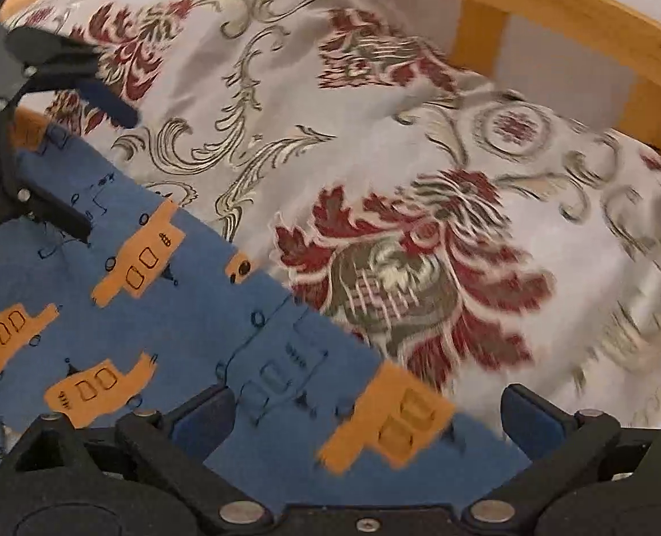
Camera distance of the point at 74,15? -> 35.3 centimeters
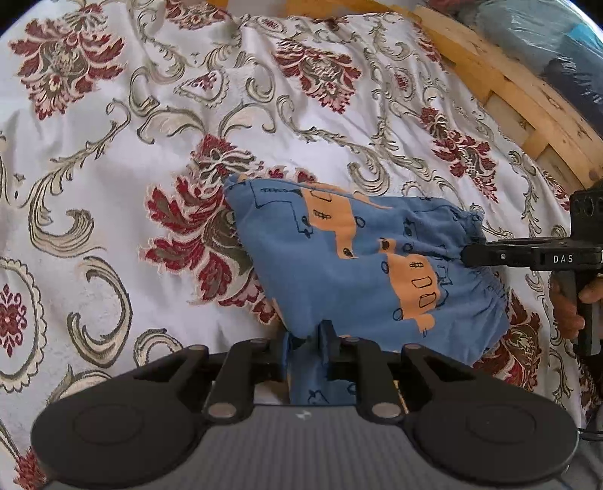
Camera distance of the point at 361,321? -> 16.8 centimeters
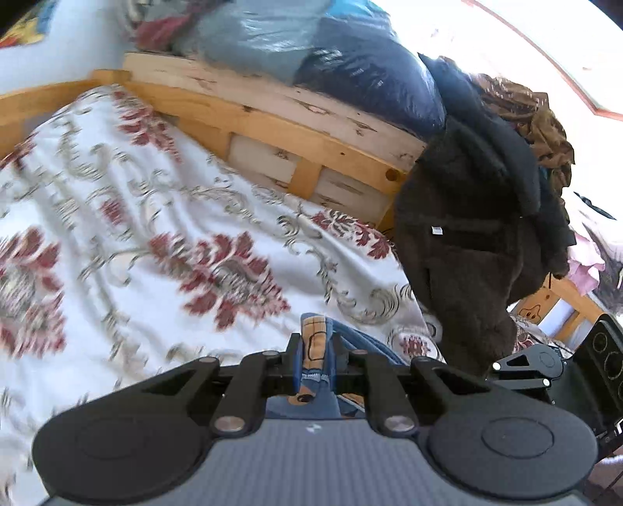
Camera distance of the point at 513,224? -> 44.2 centimeters
